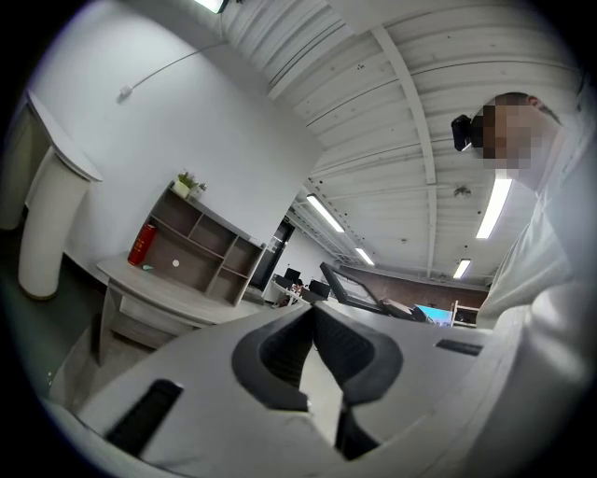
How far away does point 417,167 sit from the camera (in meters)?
1.39

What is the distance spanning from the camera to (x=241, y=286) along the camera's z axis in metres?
1.14

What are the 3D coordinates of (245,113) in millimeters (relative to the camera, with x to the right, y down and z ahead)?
(-565, -1225, 1073)

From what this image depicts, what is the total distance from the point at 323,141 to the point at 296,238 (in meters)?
3.24

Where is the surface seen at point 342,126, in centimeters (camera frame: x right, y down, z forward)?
(48.6, -133.7, 141.5)

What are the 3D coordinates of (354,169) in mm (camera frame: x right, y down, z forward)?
(783, -1028, 1959)

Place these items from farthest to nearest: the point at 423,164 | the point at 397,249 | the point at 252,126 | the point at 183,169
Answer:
the point at 397,249 → the point at 423,164 → the point at 252,126 → the point at 183,169

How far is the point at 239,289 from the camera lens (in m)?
1.12

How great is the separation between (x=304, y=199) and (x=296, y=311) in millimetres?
3263

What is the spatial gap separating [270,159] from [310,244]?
3906mm

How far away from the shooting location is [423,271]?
3.76 m

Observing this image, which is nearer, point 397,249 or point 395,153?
point 395,153

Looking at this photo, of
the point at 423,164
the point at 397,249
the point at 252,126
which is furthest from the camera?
the point at 397,249

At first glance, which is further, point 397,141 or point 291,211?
point 291,211

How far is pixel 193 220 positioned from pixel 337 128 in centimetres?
185.0

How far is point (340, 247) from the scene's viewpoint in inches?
193.11

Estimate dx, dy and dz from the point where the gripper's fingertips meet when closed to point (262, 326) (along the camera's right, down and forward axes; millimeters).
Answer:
(-31, -1, -38)

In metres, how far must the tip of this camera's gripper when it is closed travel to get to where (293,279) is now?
3.85

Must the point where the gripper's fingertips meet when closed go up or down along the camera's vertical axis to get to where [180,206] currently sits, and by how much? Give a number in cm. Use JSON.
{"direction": "up", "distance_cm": 27.8}

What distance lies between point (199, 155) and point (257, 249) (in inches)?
37.47

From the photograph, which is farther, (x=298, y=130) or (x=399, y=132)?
(x=298, y=130)

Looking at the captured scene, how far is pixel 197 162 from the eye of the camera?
89.1 centimetres

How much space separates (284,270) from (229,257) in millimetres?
3401

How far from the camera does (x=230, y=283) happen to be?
1093 millimetres

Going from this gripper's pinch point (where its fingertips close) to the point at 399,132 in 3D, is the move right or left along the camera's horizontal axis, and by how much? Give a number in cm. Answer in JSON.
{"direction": "right", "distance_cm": 105.7}

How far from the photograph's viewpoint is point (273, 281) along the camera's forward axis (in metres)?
3.64

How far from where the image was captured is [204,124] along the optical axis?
86.1 centimetres
